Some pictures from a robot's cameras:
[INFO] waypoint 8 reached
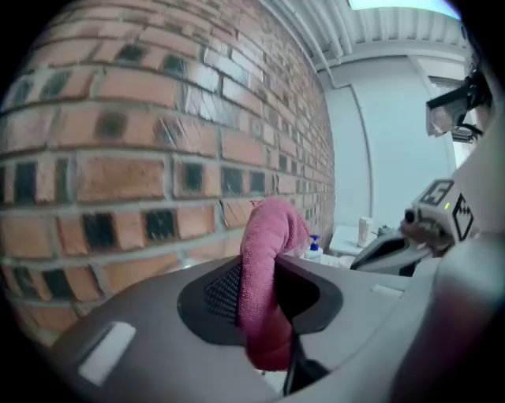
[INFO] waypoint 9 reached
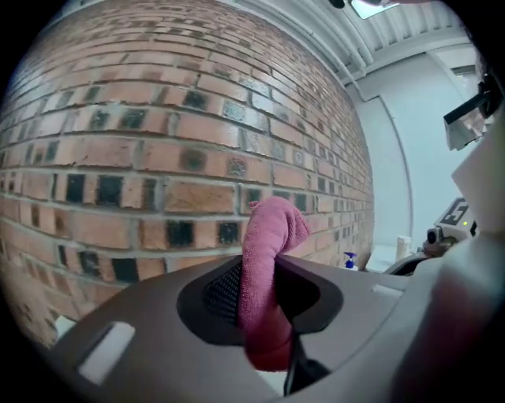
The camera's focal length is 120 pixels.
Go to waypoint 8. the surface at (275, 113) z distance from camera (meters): 0.30
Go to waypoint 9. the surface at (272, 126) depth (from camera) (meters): 0.26
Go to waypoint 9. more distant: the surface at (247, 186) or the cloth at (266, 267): surface at (247, 186)
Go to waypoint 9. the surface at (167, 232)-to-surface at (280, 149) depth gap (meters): 0.11
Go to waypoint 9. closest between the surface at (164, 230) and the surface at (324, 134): surface at (164, 230)
